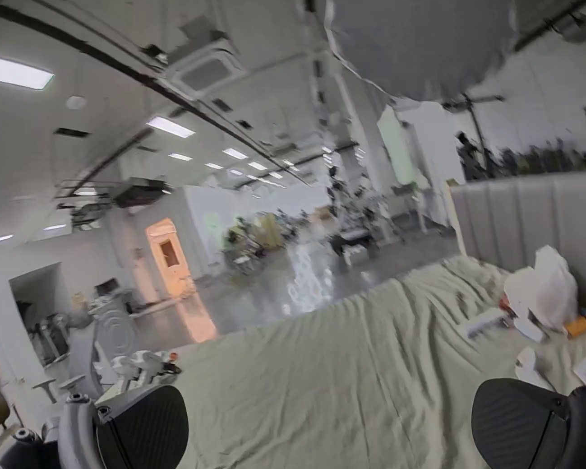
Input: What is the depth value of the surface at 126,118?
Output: 5462 mm
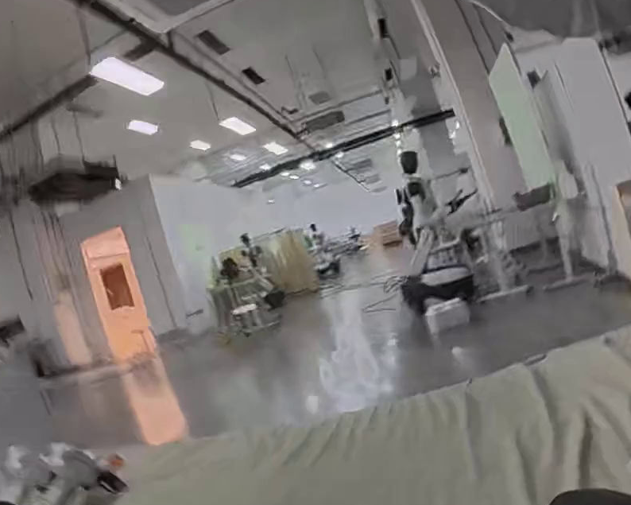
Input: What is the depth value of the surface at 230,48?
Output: 7509 mm
